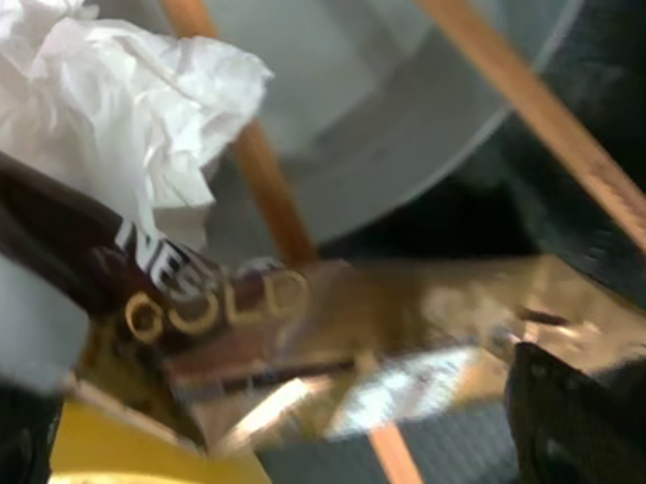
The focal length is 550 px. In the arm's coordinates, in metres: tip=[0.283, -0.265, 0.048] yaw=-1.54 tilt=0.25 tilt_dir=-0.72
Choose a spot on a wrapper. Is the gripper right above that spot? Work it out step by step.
Wrapper: at (261, 354)
Where the gripper would land: (281, 375)
Gap right in the picture: about -0.005 m
Gap up in the picture: about 0.008 m
Picture right, in the arm's axes = (cos(yaw), sin(yaw)) = (cos(-1.54), sin(-1.54)) = (0.031, -1.000)
Picture up, in the arm's axes = (-sin(yaw), cos(yaw)) = (1.000, 0.031)
Move = gap right * picture right + gap up * picture up = -0.005 * (0.031, -1.000) + 0.008 * (1.000, 0.031) = (0.008, 0.005) m
Goal = tip + move = (0.283, -0.265) + (0.008, 0.005) = (0.291, -0.260) m
Distance to move = sqrt(0.008^2 + 0.005^2) = 0.009 m
Lined up (within 0.02 m)? 0.009 < 0.02, so yes
